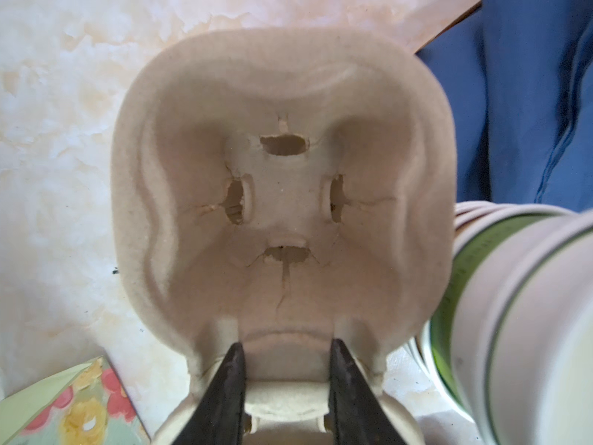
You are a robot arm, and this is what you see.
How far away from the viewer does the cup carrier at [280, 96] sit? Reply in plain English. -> The camera is 3.1 inches from the cup carrier at [280, 96].
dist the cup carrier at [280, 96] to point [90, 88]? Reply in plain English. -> That's roughly 9.4 inches.
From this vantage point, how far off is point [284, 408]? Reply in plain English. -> I'd say 3.7 inches.
